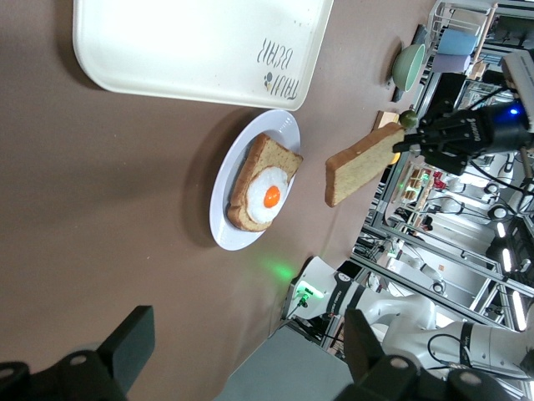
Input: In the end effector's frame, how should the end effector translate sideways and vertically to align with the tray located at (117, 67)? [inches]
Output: Move 4.5 inches to the left and 6.5 inches up.
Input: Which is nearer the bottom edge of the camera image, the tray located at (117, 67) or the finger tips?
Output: The finger tips are closer to the bottom edge than the tray located at (117, 67).
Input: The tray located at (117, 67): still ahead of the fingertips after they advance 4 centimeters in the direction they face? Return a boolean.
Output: true
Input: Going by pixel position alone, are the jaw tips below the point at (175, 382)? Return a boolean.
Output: False.
